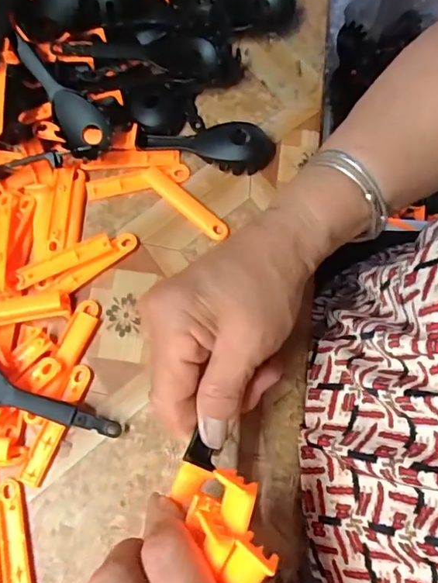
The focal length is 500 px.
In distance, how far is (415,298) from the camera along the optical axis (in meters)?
0.229

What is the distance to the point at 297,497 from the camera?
0.292 metres

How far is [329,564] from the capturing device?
270 mm

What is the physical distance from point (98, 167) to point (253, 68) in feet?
0.500

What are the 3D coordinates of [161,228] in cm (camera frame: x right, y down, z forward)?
(-4.2, -4.6, 35.6)

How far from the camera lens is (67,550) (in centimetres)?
28.5

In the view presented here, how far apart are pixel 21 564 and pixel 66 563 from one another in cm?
2.6

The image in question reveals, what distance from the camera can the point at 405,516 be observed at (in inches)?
8.73

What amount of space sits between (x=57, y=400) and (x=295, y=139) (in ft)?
0.829

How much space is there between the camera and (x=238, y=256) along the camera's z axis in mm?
243

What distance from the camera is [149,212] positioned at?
1.183 feet

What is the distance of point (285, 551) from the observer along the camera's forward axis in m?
0.282

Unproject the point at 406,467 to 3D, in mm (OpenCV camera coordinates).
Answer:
(79, 74, 211)

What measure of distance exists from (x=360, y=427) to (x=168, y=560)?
0.121m

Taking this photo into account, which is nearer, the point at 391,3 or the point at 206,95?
the point at 206,95

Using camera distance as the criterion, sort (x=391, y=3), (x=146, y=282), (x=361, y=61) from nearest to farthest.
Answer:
(x=146, y=282)
(x=361, y=61)
(x=391, y=3)

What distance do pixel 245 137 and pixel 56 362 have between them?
20.3 centimetres

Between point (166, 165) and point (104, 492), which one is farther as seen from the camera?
point (166, 165)

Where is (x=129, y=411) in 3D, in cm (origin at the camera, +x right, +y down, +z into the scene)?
(-5.6, 7.5, 31.1)

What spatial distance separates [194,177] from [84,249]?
0.097 metres

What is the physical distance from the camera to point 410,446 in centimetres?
22.2

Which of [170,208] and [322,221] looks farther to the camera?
[170,208]

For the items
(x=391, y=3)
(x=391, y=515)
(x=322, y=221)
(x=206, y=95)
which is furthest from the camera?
(x=391, y=3)
